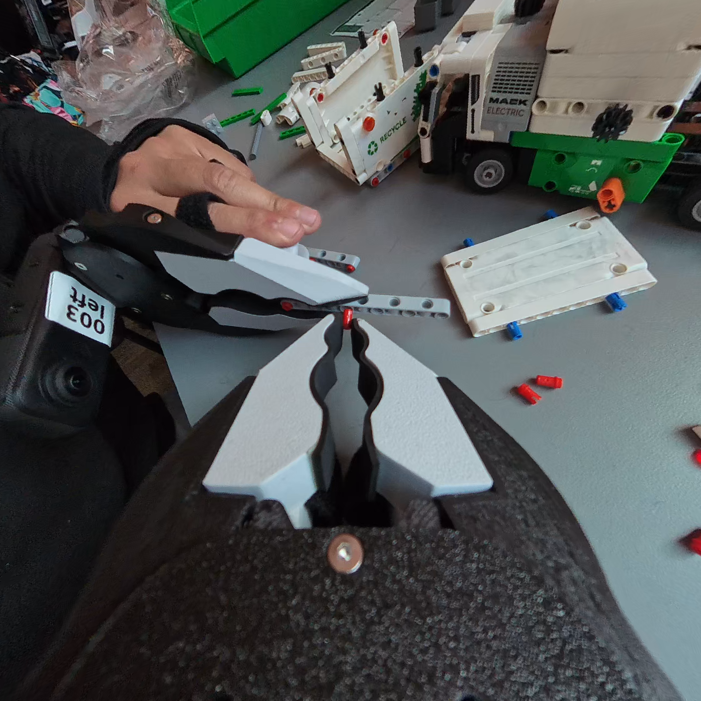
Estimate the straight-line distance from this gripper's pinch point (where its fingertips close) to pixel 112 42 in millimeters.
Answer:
588

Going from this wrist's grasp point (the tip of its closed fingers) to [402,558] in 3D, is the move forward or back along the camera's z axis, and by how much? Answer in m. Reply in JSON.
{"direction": "back", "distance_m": 0.103}

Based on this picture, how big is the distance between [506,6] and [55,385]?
28.8 centimetres

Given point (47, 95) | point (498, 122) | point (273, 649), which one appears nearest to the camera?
point (273, 649)

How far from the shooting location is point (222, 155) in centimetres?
17.8

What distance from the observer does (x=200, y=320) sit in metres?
0.190

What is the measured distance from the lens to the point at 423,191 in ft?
0.719

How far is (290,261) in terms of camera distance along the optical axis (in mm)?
140

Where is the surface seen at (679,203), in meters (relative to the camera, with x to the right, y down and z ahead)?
(0.166, -0.074, 0.148)

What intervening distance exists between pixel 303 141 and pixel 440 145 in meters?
0.159

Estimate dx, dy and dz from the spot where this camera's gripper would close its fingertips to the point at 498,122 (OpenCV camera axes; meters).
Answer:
(0.081, -0.109, 0.008)

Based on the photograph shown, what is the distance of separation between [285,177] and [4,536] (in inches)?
12.28

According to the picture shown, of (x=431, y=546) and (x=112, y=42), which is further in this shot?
(x=112, y=42)

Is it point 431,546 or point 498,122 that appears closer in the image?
point 431,546

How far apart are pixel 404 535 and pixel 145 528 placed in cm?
4.9

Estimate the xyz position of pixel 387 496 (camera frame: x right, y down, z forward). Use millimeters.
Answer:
(9, 37, 74)

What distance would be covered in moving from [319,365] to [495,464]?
0.059 meters

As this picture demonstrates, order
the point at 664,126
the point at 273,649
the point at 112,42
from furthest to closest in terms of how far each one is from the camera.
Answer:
the point at 112,42, the point at 664,126, the point at 273,649

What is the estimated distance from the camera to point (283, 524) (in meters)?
0.057

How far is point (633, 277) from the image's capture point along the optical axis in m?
0.145

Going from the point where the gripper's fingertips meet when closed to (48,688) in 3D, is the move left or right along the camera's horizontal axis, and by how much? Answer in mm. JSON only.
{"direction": "left", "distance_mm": 40}

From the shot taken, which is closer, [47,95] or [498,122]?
[498,122]

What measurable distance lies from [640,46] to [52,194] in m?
0.380

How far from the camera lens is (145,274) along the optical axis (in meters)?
0.150

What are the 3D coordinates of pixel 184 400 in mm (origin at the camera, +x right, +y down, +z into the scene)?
(-112, 34, 199)

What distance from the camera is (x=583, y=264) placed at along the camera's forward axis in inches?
6.07

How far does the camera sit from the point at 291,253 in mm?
142
